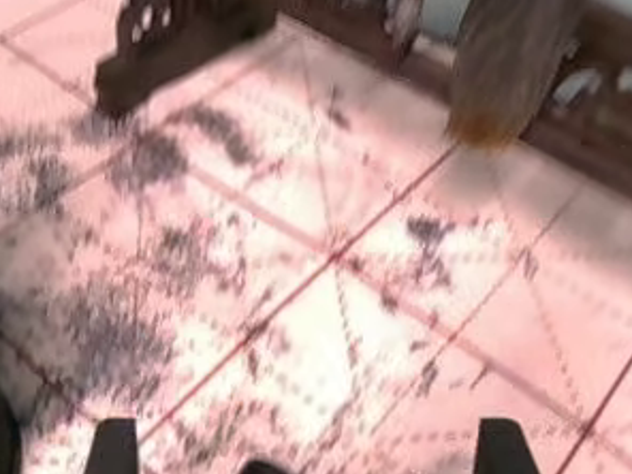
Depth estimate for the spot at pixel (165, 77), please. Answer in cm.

35.3 centimetres

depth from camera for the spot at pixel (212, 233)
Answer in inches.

12.1 inches

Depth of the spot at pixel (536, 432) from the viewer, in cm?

26.7 centimetres

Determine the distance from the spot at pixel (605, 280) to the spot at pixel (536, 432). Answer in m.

0.072 metres

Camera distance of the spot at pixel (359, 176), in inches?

13.2 inches

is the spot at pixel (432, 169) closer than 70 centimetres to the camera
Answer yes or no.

yes

